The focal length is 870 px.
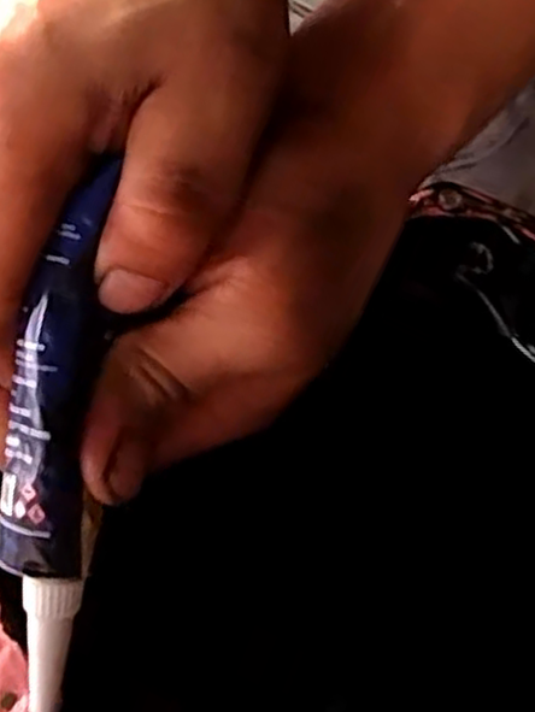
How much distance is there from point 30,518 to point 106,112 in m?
0.09

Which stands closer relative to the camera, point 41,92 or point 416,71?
point 41,92

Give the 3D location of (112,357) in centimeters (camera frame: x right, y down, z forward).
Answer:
(-3.7, 0.0, 20.2)

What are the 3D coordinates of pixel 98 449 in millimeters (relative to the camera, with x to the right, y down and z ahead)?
(-39, 21, 197)

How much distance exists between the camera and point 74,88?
17.1 cm

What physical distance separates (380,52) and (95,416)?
0.11 m

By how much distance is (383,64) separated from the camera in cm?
20.9

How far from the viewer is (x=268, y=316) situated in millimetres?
191

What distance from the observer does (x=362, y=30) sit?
21.5 centimetres

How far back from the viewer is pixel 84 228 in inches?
7.40

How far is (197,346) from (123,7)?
7.5cm

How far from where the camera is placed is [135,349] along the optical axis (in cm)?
20.1

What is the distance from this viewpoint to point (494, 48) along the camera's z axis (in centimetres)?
20.9

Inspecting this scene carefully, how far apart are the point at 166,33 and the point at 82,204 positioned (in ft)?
0.14

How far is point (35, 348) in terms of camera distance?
0.19 meters

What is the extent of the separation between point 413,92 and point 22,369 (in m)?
0.11

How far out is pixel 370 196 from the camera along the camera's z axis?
19.8 cm

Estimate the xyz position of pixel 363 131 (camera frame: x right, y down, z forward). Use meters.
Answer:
(0.022, -0.052, 0.201)

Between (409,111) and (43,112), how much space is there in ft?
0.28

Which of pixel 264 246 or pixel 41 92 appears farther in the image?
pixel 264 246
